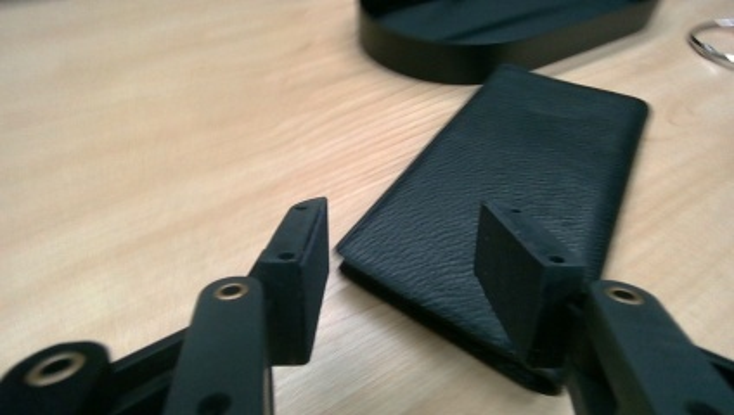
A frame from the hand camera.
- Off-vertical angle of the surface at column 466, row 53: 2°
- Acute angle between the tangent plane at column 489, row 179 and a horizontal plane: 2°
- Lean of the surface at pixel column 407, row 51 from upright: 1°
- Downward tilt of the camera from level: 49°
